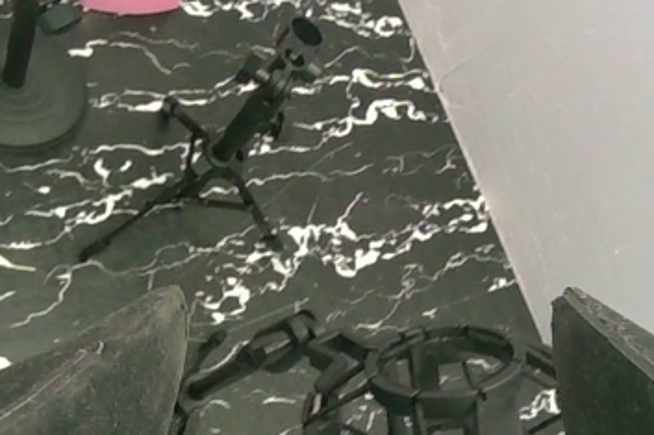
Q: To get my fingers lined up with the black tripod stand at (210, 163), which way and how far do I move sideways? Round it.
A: Something like 12 cm to the left.
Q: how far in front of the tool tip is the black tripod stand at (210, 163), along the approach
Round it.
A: 29 cm from the fingertips.
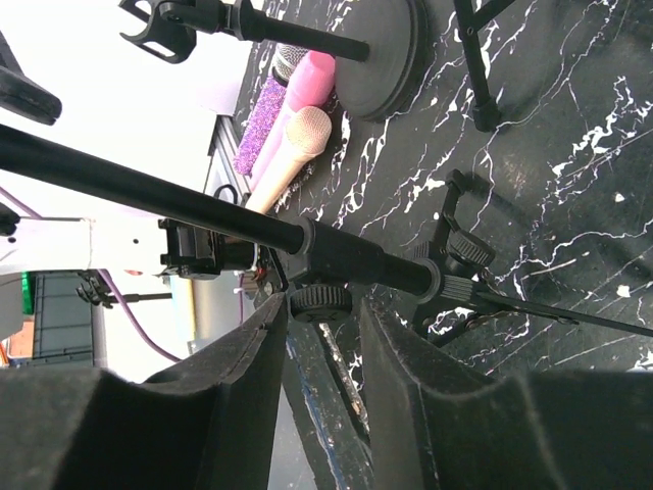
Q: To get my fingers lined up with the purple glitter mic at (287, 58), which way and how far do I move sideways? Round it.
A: Something like 4 cm to the left.
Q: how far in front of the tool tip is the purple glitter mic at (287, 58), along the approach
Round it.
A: 36 cm from the fingertips.
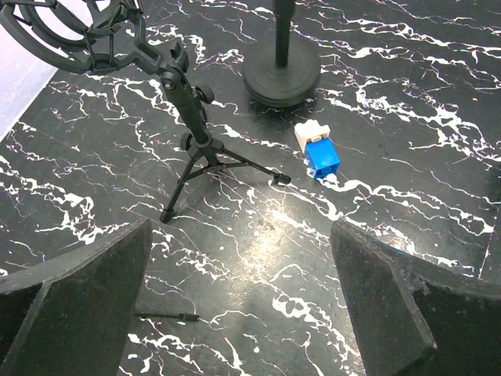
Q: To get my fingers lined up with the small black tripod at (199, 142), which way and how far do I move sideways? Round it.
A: Something like 5 cm to the left.
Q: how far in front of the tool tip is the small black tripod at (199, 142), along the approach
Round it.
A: 18 cm from the fingertips.
